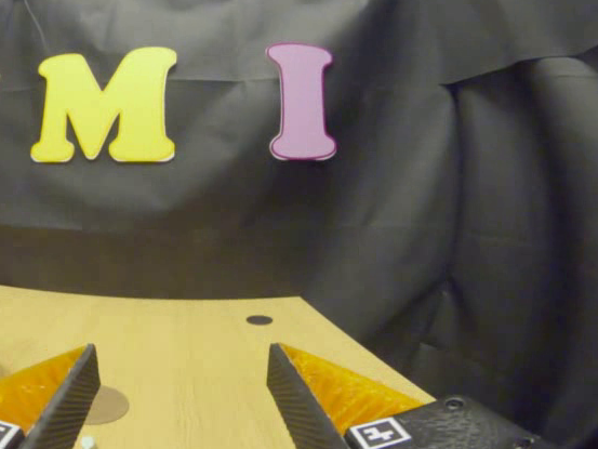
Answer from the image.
Q1. Range to point (150, 267) in centimeters?
A1. 70.4

Q2. For point (453, 155) and point (120, 432), whose distance to the camera is larger?
A2. point (453, 155)

Q3. distance from camera to point (468, 145) in centimeters?
A3. 77.6

Q4. how far apart point (345, 202) and point (11, 10)
[centimeters]
A4. 117.7

